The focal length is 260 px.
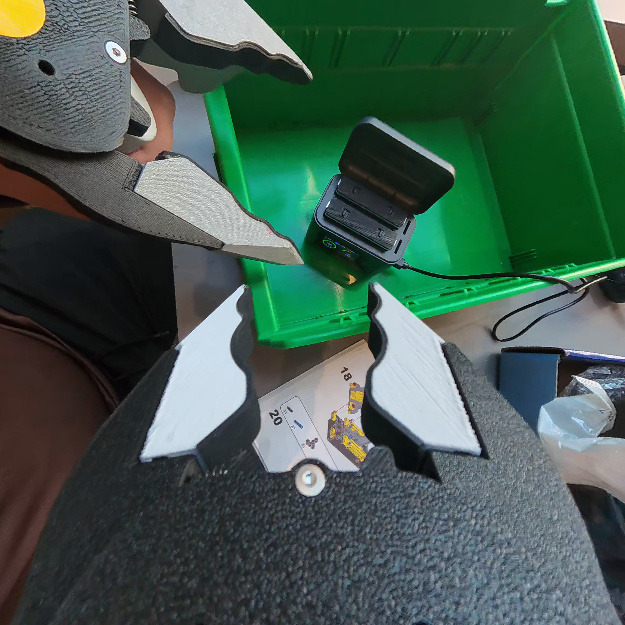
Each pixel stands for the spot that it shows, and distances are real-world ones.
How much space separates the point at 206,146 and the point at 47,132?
18.2 cm

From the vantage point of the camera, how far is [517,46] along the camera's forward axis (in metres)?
0.23

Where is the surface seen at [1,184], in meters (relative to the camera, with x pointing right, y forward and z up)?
(-0.125, 0.105, 0.052)

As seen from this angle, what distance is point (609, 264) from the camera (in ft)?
0.58

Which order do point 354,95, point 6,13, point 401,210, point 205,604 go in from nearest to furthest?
point 205,604, point 6,13, point 401,210, point 354,95

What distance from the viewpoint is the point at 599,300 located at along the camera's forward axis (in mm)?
303

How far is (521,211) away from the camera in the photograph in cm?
26.6

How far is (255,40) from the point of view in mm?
129

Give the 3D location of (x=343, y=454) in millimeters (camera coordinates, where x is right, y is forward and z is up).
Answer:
(27, 226, -122)

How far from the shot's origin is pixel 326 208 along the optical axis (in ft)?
0.63

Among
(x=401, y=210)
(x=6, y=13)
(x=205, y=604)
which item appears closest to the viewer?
(x=205, y=604)

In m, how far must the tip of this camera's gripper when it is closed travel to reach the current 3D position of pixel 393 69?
0.21

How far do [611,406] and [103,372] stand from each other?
18.14 inches

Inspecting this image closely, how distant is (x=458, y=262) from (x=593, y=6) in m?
0.20

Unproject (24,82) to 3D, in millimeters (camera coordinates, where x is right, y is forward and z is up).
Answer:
(-84, 76, 67)

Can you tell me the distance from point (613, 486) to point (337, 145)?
323mm

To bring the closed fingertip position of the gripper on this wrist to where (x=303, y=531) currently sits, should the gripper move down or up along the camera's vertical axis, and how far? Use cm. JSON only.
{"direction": "down", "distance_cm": 5.1}

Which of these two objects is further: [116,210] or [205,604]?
[116,210]

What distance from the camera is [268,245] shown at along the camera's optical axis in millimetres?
146

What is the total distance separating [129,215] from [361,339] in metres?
0.20

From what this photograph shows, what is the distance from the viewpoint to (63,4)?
0.262ft

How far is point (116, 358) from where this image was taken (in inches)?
11.82

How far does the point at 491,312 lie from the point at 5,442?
41.6 cm

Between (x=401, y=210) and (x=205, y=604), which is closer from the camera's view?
(x=205, y=604)

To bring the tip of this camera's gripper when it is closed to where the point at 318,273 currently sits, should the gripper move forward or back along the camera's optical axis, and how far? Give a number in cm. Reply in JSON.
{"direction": "forward", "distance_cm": 8.9}

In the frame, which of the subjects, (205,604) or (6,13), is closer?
(205,604)

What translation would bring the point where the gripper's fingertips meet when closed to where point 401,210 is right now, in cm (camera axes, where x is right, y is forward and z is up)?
(6.8, 4.7, 6.4)
